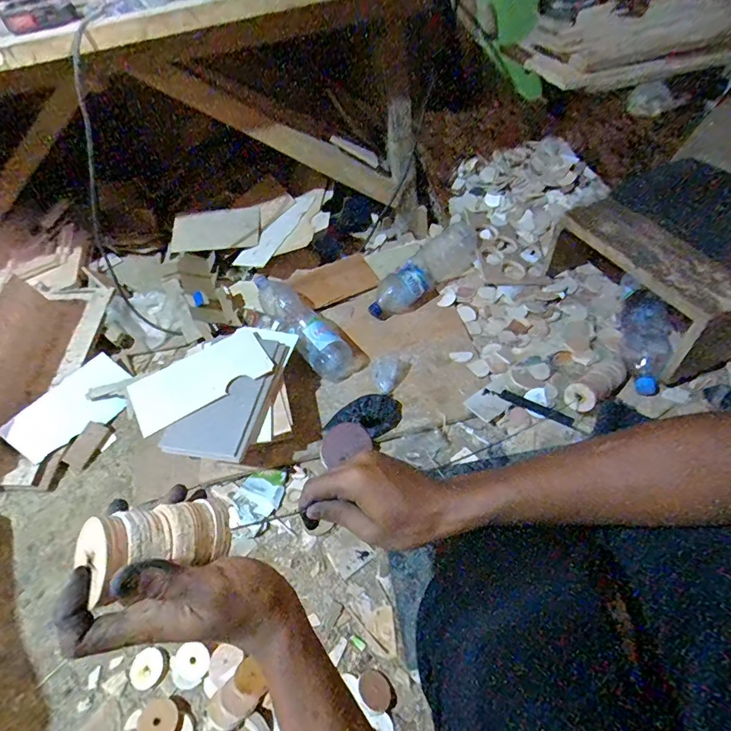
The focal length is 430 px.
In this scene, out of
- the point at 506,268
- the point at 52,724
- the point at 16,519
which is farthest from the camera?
the point at 506,268

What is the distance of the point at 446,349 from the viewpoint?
96.4 centimetres

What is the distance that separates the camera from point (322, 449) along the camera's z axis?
831mm

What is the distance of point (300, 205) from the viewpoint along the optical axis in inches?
44.35

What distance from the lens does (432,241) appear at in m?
1.075

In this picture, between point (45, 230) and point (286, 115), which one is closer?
point (286, 115)

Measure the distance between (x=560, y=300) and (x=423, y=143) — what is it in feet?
1.632

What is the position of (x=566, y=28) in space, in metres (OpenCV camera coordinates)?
(0.313, -0.525, 0.676)

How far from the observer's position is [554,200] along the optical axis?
112.0 cm

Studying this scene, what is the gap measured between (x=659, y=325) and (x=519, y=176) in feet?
1.645

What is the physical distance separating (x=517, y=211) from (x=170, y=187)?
905mm

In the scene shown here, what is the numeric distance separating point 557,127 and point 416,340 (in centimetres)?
62.9

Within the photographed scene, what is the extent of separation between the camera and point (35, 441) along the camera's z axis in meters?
0.870

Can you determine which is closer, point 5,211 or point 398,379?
point 398,379

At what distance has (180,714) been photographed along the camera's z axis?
2.040ft

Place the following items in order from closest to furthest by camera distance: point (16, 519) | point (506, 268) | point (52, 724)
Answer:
point (52, 724), point (16, 519), point (506, 268)

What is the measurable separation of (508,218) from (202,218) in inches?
32.00

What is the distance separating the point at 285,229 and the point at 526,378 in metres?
0.685

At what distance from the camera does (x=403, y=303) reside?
1.010 m

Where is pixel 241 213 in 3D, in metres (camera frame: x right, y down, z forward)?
(-0.331, -0.407, 1.158)

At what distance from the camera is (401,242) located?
1.164 meters

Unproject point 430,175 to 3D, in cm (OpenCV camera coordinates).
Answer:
(16.2, -47.6, 108.9)
